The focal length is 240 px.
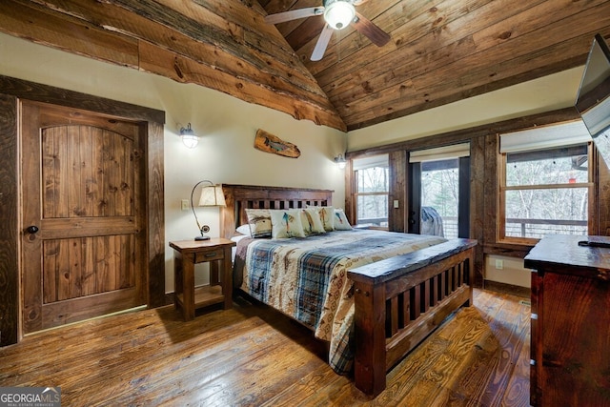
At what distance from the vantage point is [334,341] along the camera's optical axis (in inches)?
61.5

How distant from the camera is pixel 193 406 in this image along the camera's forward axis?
4.42 feet

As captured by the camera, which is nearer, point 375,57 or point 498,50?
point 498,50

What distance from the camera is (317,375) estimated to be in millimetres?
1593

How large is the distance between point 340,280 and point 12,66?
3.09m

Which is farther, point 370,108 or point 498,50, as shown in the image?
point 370,108

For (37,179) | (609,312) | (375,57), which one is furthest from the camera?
(375,57)

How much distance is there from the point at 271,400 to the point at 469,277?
2.33 metres

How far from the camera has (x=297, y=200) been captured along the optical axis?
3.91m

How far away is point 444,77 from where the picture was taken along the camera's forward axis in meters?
3.30

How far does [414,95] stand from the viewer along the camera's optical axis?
368 cm

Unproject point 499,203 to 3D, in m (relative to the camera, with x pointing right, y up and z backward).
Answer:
(2.48, 0.00, -3.10)

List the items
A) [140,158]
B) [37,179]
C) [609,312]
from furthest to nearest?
[140,158], [37,179], [609,312]

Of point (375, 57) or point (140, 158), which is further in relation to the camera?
point (375, 57)

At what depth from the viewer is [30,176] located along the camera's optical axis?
6.81 feet

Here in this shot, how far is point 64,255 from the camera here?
2.26 m

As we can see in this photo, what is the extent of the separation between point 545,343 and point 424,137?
10.2ft

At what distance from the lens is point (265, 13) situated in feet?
11.6

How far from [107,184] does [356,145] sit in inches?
151

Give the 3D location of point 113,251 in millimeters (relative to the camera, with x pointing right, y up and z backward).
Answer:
(-1969, -491, -2510)

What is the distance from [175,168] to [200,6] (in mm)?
1995

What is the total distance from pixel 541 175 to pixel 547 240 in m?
1.75

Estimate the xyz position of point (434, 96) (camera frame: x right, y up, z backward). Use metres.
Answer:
(1.89, 1.57, -3.57)
